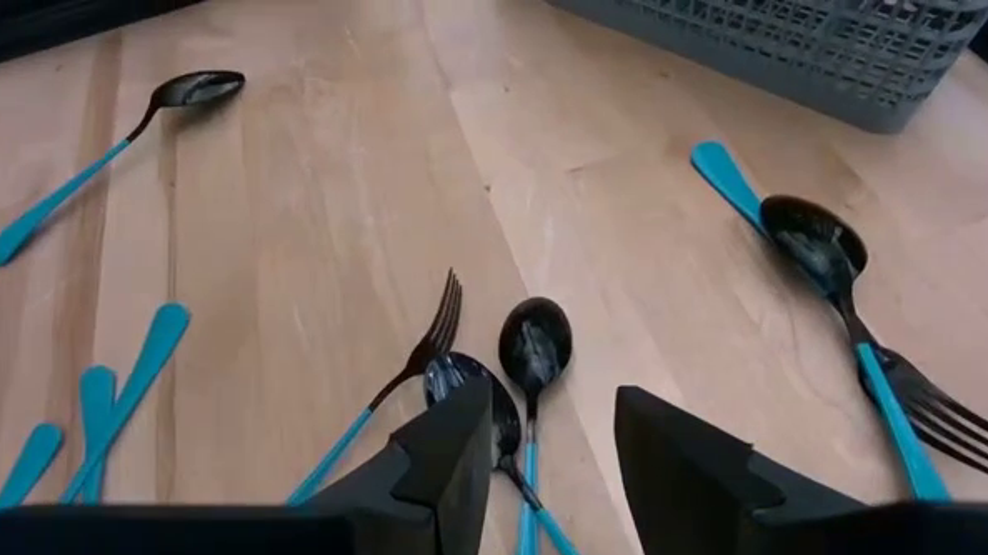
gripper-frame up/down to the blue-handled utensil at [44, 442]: 10.3 cm down
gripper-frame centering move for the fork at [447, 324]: 4.1 cm left, then 4.9 cm down
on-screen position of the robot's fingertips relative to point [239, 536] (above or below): above
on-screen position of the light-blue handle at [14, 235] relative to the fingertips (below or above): above
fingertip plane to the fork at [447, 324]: 15.4 cm
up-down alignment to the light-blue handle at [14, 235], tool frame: 2.2 cm down
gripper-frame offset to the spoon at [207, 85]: 22.3 cm left, then 6.8 cm up, then 31.0 cm forward
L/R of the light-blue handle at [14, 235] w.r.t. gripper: left
